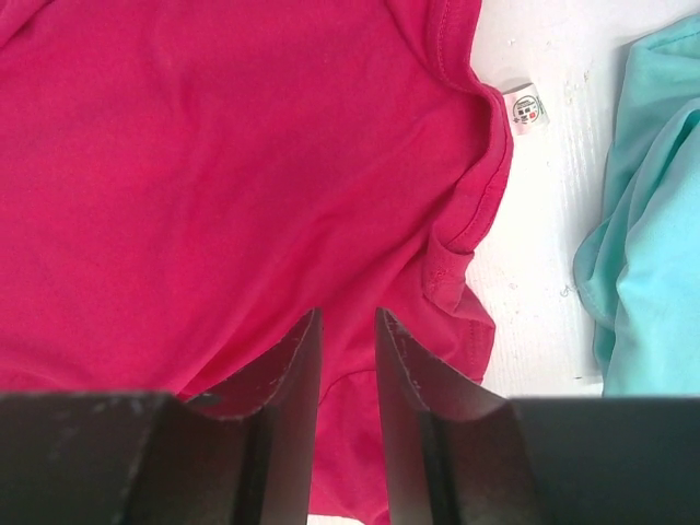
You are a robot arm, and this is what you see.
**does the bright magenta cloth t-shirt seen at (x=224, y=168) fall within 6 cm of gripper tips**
no

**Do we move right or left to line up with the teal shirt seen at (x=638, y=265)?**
right

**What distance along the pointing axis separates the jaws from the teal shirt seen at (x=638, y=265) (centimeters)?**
approx. 6.4 cm

